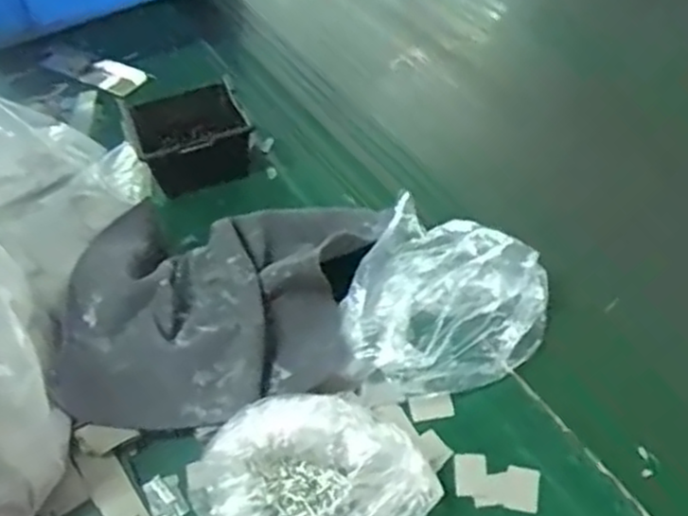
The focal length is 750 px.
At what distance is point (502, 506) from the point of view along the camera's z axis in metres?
0.52

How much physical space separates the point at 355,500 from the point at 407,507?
3.7 cm

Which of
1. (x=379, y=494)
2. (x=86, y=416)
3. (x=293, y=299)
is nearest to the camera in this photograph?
(x=379, y=494)

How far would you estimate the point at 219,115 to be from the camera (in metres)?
0.81

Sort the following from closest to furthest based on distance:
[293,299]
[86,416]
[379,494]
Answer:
[379,494] → [86,416] → [293,299]

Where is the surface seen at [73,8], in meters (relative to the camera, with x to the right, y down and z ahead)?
(-0.410, -0.378, 1.144)

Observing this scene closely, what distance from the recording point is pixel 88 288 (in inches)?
23.43

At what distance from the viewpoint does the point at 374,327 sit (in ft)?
1.93

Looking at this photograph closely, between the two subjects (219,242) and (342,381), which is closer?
(342,381)

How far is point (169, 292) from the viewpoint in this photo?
613mm

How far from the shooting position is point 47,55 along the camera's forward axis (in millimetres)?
1018

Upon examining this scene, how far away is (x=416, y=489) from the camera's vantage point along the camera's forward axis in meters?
0.51

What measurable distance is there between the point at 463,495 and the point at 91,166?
43.6 centimetres

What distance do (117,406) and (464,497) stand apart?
0.26 metres

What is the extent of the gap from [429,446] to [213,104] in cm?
44.6

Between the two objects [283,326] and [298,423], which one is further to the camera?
[283,326]

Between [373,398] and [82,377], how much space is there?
0.23 metres

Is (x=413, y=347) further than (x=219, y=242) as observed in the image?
No

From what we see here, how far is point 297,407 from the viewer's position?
52.8 cm

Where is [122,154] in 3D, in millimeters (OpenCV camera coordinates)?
(-216, -101, 736)

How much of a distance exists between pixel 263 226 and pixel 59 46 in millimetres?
495

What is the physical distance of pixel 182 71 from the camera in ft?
3.29

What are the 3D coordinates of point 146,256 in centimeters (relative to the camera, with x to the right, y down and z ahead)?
(-16.8, -0.2, 64.3)
